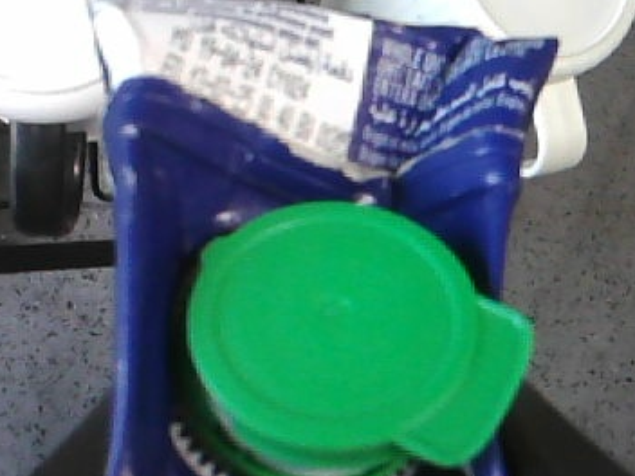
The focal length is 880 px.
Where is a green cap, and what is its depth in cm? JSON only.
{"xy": [352, 354], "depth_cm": 8.3}
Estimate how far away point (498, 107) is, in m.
0.093
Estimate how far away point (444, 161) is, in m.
0.095
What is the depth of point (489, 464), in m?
0.089
